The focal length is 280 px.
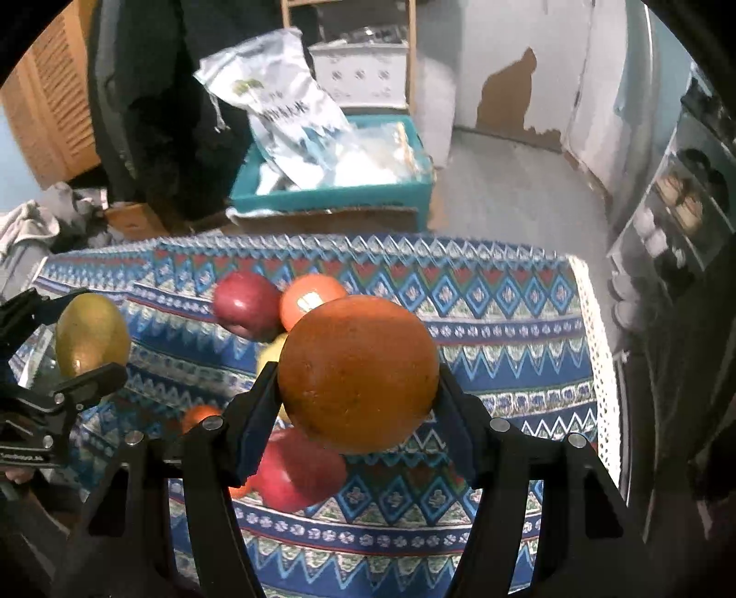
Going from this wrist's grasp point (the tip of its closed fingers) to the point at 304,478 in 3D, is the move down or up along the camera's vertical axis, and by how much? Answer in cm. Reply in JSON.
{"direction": "down", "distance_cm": 8.5}

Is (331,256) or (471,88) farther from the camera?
(471,88)

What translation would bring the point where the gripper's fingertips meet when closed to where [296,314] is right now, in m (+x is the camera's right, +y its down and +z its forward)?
(-0.055, -0.021, 0.120)

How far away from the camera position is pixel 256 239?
1.104 feet

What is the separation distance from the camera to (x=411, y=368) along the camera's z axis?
89 millimetres

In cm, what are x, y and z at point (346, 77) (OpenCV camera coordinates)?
(-2.3, -50.7, 51.1)

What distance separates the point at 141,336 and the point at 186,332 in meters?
0.067

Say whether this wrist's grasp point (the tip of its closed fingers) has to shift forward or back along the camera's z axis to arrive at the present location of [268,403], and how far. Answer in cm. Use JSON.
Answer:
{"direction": "back", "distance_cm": 3.7}

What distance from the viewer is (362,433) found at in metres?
0.088

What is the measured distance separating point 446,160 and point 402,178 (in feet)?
2.438

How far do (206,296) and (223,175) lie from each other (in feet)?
1.508

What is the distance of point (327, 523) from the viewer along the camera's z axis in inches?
7.25

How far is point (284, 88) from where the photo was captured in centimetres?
44.1

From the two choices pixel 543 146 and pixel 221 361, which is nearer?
pixel 221 361

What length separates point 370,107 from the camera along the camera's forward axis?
0.574 meters

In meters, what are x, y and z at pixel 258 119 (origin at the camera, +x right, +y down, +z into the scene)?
(-0.179, -0.326, 0.422)

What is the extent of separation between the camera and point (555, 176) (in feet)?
3.485

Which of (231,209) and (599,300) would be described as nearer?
(231,209)

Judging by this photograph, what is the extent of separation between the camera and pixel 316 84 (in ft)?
1.557

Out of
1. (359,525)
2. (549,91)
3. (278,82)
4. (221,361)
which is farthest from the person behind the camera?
(549,91)

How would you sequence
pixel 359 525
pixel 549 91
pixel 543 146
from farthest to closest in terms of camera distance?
pixel 543 146 > pixel 549 91 > pixel 359 525

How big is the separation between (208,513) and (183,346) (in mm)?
292

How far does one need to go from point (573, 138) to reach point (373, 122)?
55.22 inches

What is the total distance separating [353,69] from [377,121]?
0.143 m

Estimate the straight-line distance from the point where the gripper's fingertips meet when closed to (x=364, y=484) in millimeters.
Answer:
149

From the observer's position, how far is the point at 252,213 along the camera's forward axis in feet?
1.529

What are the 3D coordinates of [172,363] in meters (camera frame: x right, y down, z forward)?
(-0.210, 0.075, 0.269)
